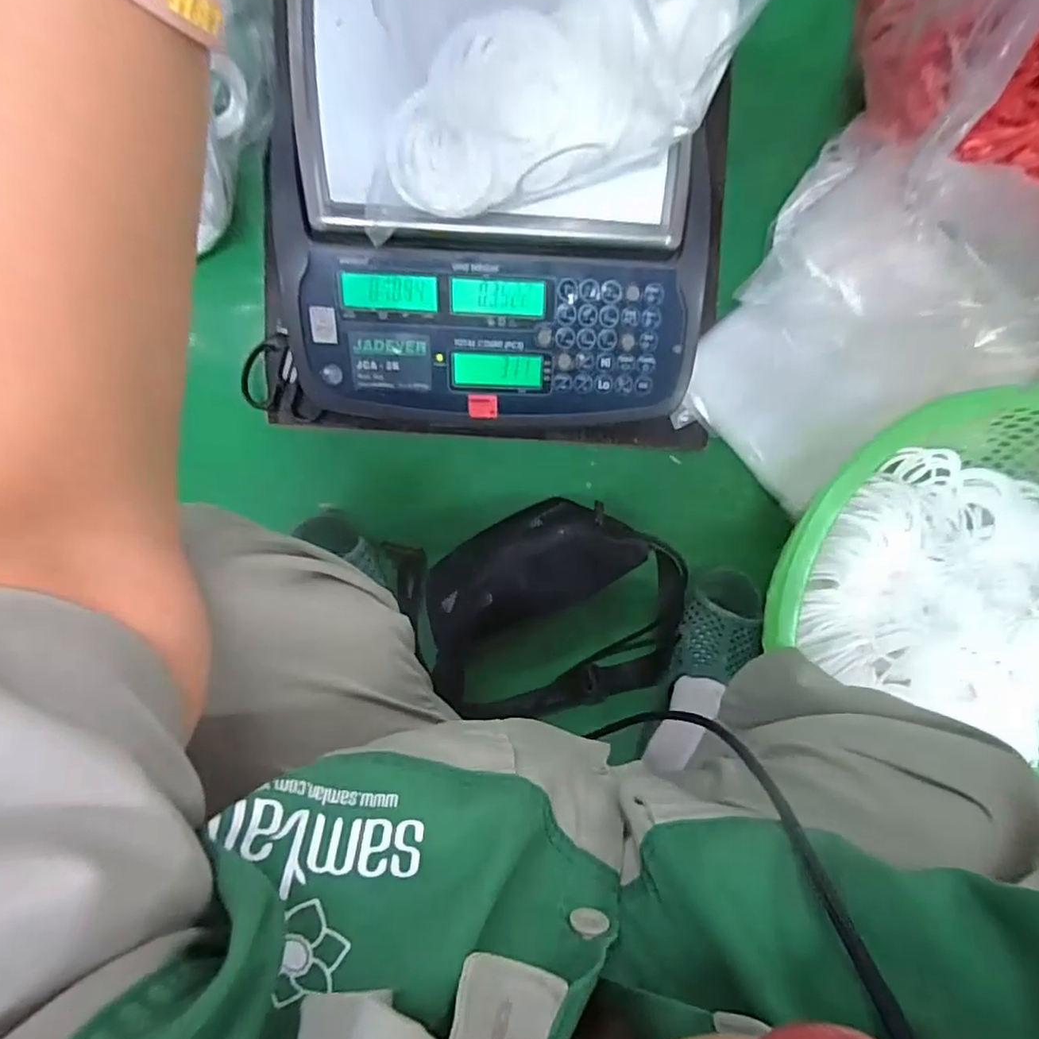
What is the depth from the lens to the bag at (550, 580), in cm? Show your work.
Edge pixels: (424, 608), (685, 608)
Physical size across the view: about 25.1 cm
Apparent size = 685 - 424 = 261 px
Focal length: about 620 px
Depth = focal length * physical size / apparent size = 620 * 25.1 / 261 = 59.6 cm
